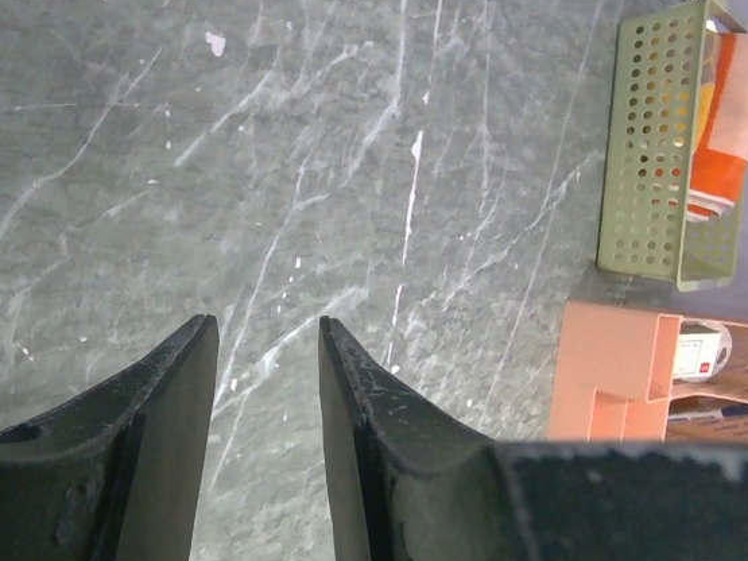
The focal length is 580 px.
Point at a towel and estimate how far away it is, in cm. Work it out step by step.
Pixel: (737, 51)
Opposite edges: (719, 215), (742, 33)
Span in pixels = sqrt((742 - 719)**2 + (215 - 33)**2) = 183 px
Actual span ~ 19.8 cm
Depth = focal length * actual span / span in pixels = 580 * 19.8 / 183 = 62.8 cm
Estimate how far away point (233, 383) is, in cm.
33.9
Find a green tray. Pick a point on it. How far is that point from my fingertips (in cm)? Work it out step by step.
Where the fingertips would meet: at (265, 325), depth ~ 14.9 cm
Green tray: at (662, 247), depth ~ 58.9 cm
Forward = object depth - fingertip depth = 58.9 - 14.9 = 44.0 cm
Right of the fingertips ~ 38.7 cm
Down from the fingertips ~ -2.7 cm
Total distance = sqrt(forward**2 + right**2 + down**2) = sqrt(44.0**2 + 38.7**2 + (-2.7)**2) = 58.7 cm
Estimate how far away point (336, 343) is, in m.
0.118
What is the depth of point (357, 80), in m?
0.379
